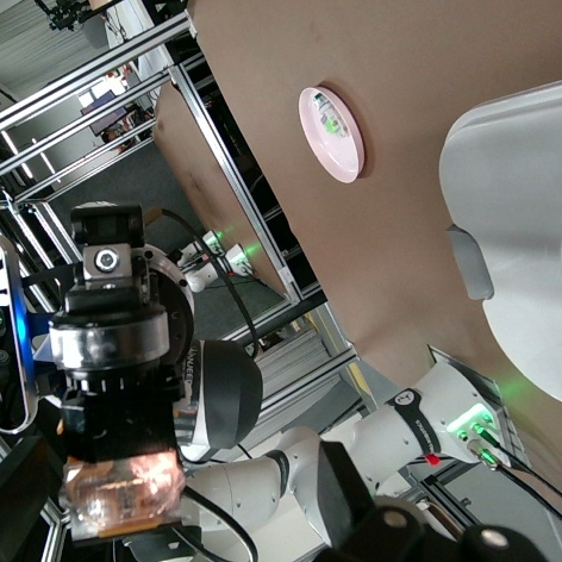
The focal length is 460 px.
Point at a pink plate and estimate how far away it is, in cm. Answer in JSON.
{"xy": [329, 125], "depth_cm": 81.3}
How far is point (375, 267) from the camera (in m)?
1.01
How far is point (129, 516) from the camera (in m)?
0.21
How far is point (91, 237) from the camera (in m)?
0.23
